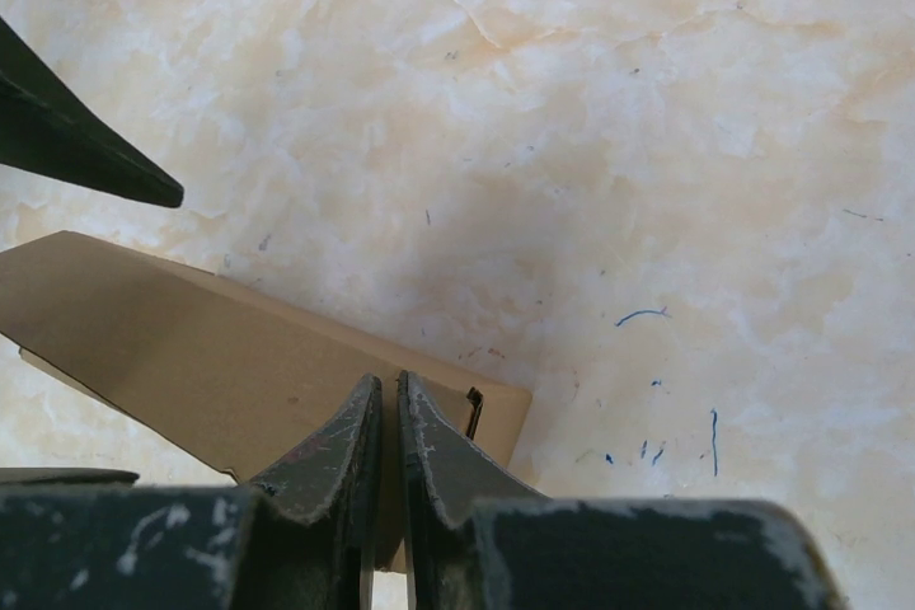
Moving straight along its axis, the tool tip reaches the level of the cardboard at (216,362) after 1.3 cm.
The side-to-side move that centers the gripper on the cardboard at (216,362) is 5.2 cm left.
